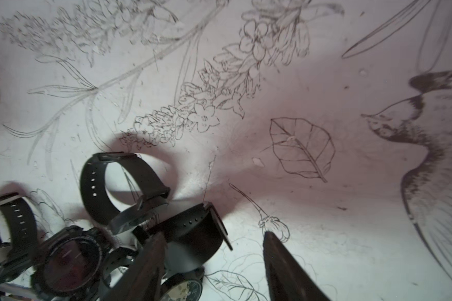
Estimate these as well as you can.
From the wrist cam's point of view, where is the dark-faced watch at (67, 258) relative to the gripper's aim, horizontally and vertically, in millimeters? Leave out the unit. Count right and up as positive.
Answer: (-124, -58)
